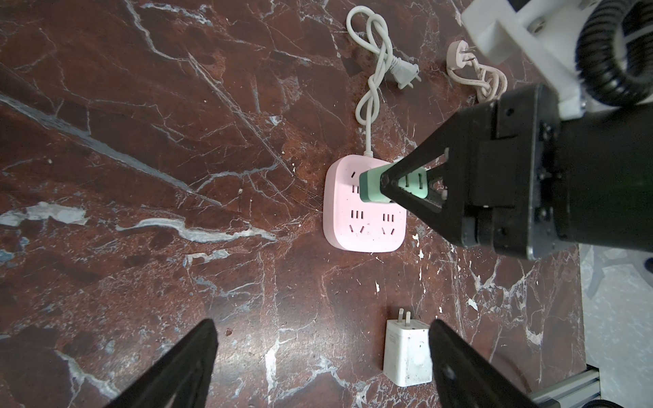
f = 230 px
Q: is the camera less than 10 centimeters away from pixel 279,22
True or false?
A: False.
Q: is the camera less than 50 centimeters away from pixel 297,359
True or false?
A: True.
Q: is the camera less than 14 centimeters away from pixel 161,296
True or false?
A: False.
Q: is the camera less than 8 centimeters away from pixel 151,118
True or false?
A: False.
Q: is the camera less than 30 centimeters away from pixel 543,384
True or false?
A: False.
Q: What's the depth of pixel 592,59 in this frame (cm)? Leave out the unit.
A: 8.8
